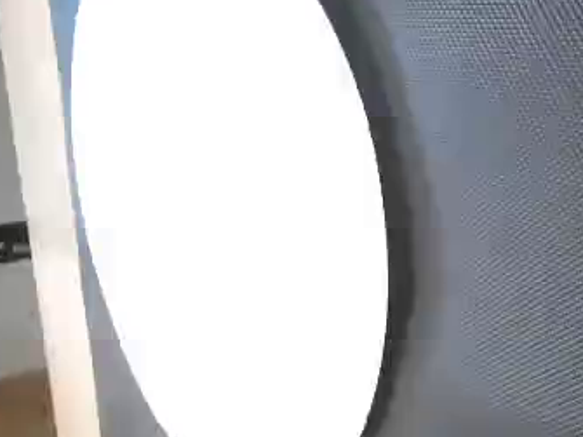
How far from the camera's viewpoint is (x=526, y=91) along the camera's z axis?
14.3 centimetres

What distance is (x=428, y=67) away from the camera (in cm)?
15.7

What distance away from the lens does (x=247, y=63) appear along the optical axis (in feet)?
0.65

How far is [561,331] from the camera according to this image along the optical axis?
148 mm

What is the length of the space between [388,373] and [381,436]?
0.02m

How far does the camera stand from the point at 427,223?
0.547 ft

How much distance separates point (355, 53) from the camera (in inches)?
6.72

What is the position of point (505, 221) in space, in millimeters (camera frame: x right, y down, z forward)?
(34, 0, 152)

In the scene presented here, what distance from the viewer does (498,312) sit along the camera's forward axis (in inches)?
6.23

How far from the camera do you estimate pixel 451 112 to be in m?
0.16

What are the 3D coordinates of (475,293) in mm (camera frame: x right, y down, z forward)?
(31, 13, 161)

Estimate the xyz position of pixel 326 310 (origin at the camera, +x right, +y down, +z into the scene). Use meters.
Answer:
(0.007, 0.019, 0.195)

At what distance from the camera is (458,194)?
15.9cm

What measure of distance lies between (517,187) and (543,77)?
0.02 m
